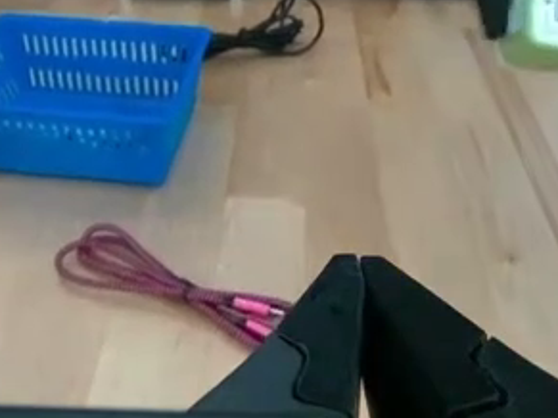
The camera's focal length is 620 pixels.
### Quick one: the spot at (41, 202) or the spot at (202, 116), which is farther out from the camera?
The spot at (202, 116)

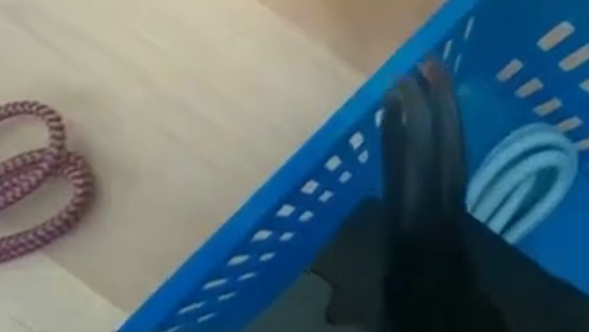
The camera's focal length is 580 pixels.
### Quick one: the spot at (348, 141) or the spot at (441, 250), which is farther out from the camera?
The spot at (348, 141)

